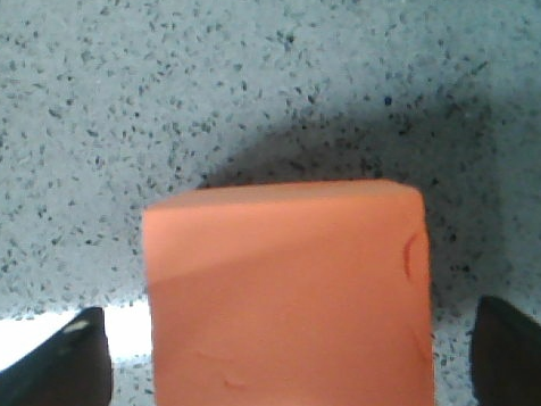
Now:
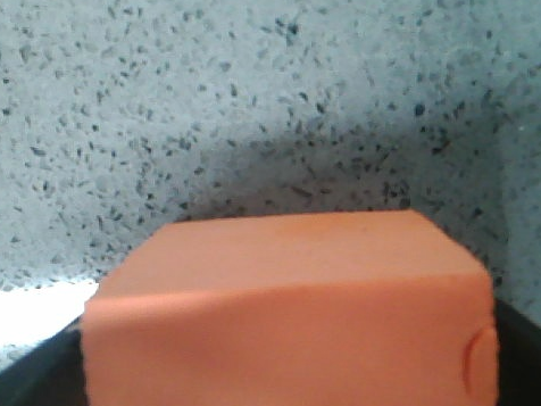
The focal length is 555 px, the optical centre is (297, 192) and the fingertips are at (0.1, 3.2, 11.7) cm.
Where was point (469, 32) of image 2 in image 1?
[425, 41]
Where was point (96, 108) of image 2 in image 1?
[138, 99]
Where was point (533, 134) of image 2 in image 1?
[477, 120]
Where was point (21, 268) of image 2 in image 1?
[75, 226]
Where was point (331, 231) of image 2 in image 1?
[317, 187]
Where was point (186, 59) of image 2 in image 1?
[208, 62]
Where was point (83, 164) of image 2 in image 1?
[127, 143]
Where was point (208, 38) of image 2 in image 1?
[225, 45]
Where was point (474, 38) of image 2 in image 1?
[429, 45]
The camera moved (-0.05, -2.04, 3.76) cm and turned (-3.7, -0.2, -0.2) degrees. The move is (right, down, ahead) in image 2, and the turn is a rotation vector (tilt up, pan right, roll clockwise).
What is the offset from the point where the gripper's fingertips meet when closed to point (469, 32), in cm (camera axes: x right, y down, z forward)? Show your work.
Same point in image 1: (425, 41)
Lens distortion: small
With the camera's turn undone = (425, 41) rotated by (3.7, 0.2, 0.2) degrees = (430, 2)
Parallax in x = 430 - 469 = -39 px
Pixels from centre = 430 - 297 = 133 px
Depth = (focal length * move right - pixels from centre * move ahead) / parallax = (555 * (-0.05) - 133 * 3.76) / (-39) = (-27.75 - 500.08) / (-39) = -527.83 / (-39) = 13.5 cm
Right of the camera = (x - centre x) * depth / focal length = (469 - 297) * 13.5 / 555 = 4.2 cm
Down from the camera = (y - centre y) * depth / focal length = (32 - 192) * 13.5 / 555 = -3.9 cm
From the fingertips = (right, down, depth) - fingertips = (4.2, -3.9, 13.5) - (0.1, 3.2, 11.7) = (4.1, -7.1, 1.8) cm
Would closing now pinch that exact spot? no
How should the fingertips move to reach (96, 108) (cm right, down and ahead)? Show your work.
Same point in image 1: (138, 99)
Lens distortion: small
With the camera's turn undone = (138, 99) rotated by (3.7, 0.2, 0.2) degrees = (138, 61)
Parallax in y = 61 - 108 = -47 px
Pixels from centre = 61 - 192 = -131 px
Depth = (focal length * move down - pixels from centre * move ahead) / parallax = (555 * (-2.04) - (-131) * 3.76) / (-47) = (-1132.2 - (-492.56)) / (-47) = -639.64 / (-47) = 13.6 cm
Right of the camera = (x - centre x) * depth / focal length = (96 - 297) * 13.6 / 555 = -4.9 cm
Down from the camera = (y - centre y) * depth / focal length = (108 - 192) * 13.6 / 555 = -2.1 cm
From the fingertips = (right, down, depth) - fingertips = (-4.9, -2.1, 13.6) - (0.1, 3.2, 11.7) = (-5.0, -5.3, 1.9) cm
Would closing now pinch that exact spot? no
